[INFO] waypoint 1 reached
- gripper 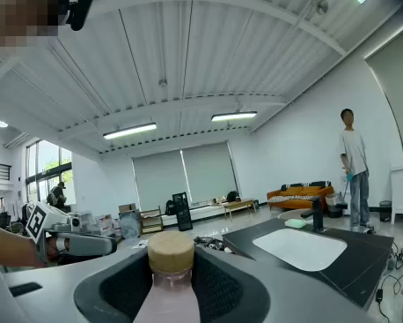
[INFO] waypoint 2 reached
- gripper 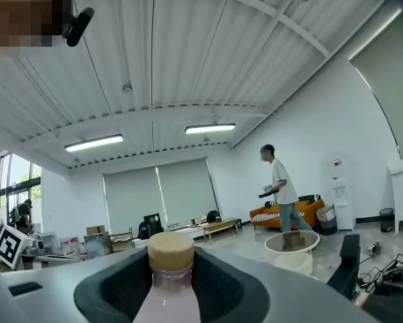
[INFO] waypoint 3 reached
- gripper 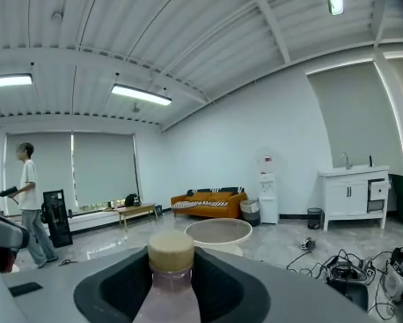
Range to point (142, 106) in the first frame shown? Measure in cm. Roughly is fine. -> It's about 250 cm away.
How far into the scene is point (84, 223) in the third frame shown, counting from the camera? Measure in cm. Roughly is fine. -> 208 cm or so.
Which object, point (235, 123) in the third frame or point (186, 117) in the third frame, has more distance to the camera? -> Probably point (186, 117) in the third frame.
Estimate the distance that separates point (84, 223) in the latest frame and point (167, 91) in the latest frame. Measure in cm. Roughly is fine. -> It comes to 366 cm.
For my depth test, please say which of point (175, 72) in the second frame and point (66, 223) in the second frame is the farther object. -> Point (66, 223) in the second frame is more distant.
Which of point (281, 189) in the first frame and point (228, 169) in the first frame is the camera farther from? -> Farther: point (228, 169) in the first frame
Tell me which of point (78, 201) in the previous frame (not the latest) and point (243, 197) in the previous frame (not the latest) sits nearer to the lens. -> Point (78, 201) in the previous frame (not the latest) sits closer.
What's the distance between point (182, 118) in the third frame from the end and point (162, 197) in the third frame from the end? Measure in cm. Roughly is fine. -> Around 263 cm.
